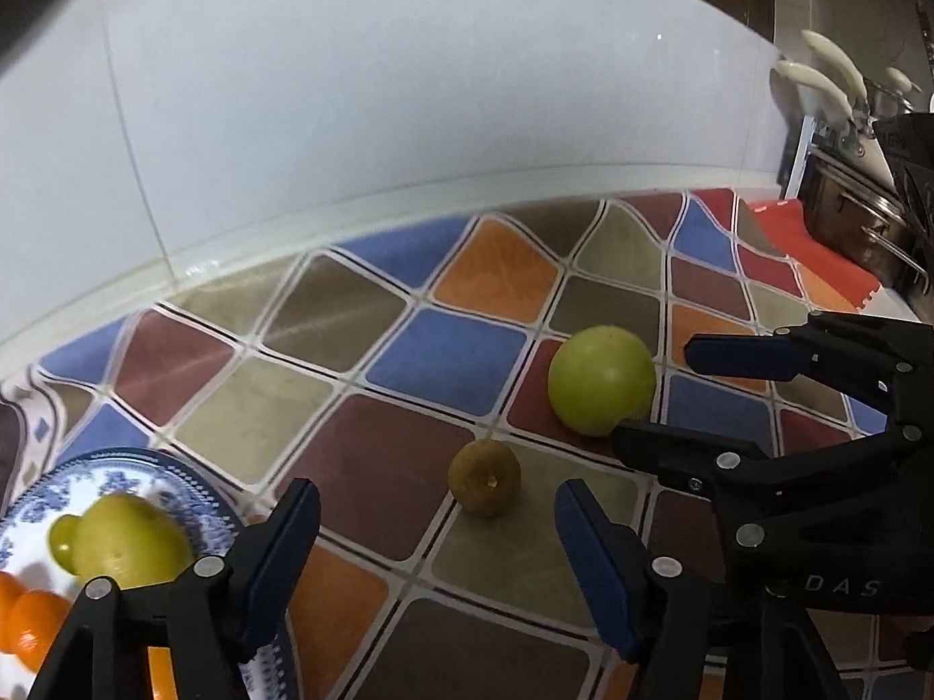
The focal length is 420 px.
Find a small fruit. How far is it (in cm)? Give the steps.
Location: (484, 478)
Edges: (455, 499), (516, 458)
Apparent size = sqrt((516 - 455)^2 + (499 - 458)^2) = 73 px
True size: about 2.7 cm
Depth = focal length * true size / apparent size = 420 * 2.7 / 73 = 15.5 cm
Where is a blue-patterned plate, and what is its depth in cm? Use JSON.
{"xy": [219, 514], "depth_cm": 14.3}
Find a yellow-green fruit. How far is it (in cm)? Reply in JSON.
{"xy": [128, 551], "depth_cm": 10.0}
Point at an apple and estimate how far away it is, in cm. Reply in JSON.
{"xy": [601, 380], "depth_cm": 16.0}
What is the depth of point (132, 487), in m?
0.154
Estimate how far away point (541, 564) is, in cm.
14.0
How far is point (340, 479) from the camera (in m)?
0.171
